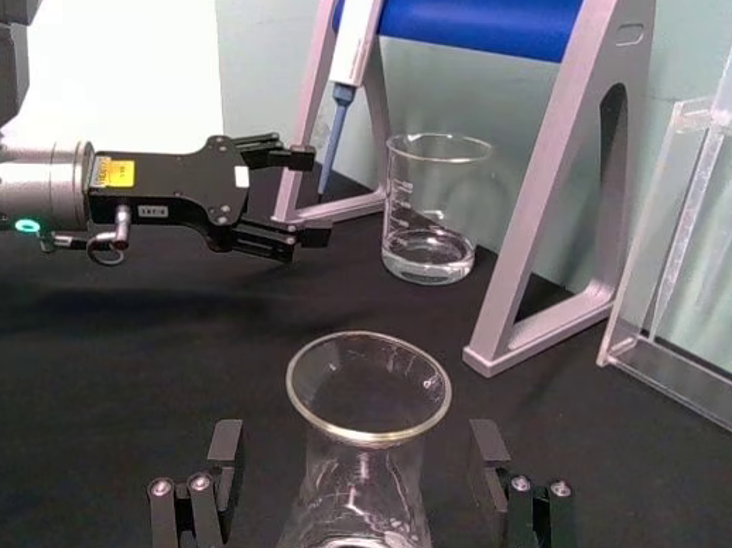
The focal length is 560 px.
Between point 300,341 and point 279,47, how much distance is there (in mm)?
571

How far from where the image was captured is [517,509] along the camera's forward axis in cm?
13.5

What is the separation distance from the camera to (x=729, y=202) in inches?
14.94

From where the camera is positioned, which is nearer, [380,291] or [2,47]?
[2,47]

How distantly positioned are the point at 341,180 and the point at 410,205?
27.9 cm

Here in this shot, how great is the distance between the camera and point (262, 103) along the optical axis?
0.912m

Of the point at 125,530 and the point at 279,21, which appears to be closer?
the point at 125,530

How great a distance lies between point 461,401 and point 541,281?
0.196 metres

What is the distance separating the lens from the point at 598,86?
0.334 meters

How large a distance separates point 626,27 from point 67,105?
0.900 meters

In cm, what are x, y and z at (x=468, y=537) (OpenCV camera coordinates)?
(5.0, 12.9, 27.8)

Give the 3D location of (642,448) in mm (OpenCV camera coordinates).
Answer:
(162, 102, 338)

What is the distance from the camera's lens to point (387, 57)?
2.038 ft

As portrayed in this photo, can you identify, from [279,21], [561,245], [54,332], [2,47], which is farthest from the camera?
[279,21]

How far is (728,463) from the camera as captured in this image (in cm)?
33.3

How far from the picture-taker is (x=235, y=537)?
10.55 inches

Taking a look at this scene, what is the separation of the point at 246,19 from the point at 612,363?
0.767m

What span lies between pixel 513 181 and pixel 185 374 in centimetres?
34.3

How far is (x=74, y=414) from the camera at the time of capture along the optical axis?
1.086 ft

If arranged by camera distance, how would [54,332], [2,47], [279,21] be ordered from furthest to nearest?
1. [279,21]
2. [54,332]
3. [2,47]

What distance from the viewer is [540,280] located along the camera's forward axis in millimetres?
520

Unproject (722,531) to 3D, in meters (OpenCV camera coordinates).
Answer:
(0.178, 0.129, 0.292)

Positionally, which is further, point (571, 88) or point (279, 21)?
point (279, 21)
